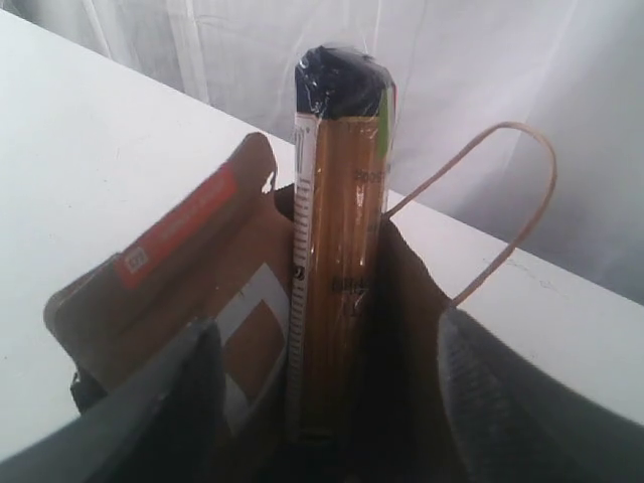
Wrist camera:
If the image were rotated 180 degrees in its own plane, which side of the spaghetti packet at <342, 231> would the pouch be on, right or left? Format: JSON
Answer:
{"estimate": "right"}
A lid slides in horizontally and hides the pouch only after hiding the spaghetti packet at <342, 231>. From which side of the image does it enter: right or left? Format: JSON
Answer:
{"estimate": "right"}
